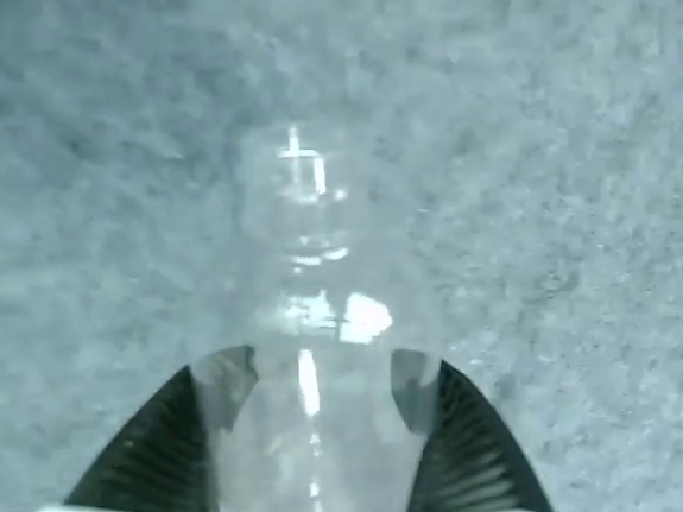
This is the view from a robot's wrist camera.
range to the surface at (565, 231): 6.9 inches.
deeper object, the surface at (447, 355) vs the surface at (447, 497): The surface at (447, 355).
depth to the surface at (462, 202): 6.6 inches.
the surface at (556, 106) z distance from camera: 6.5 inches.
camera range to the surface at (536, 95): 6.4 inches.
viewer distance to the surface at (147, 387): 6.5 inches.
